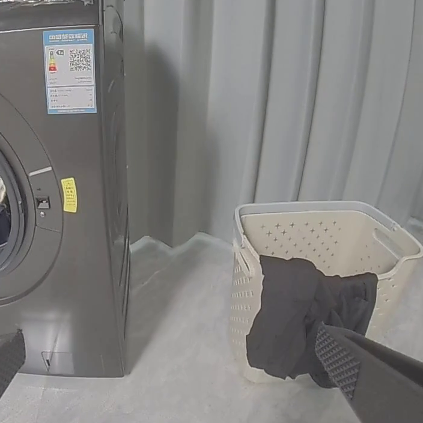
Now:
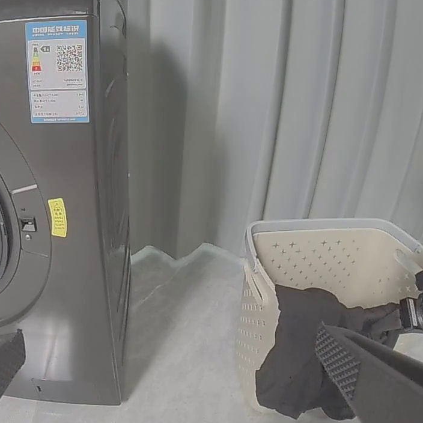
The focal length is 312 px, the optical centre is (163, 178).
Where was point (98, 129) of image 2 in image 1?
[103, 121]
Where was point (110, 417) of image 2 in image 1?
[114, 389]
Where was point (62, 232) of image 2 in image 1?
[73, 208]
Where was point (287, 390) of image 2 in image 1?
[274, 349]
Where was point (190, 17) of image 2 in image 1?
[180, 20]
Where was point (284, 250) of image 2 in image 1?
[270, 230]
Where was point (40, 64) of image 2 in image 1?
[55, 65]
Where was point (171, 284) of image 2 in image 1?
[168, 270]
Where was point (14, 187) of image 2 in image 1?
[31, 170]
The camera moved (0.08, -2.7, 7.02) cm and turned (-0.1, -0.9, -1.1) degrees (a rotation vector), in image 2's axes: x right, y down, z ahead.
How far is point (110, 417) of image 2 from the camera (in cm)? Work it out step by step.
Same point in image 1: (114, 389)
Lens distortion: too large to triangulate
Estimated depth ≈ 54.9 cm
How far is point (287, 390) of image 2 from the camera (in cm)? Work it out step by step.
Same point in image 1: (274, 349)
Lens distortion: too large to triangulate
Estimated depth ≈ 39.4 cm
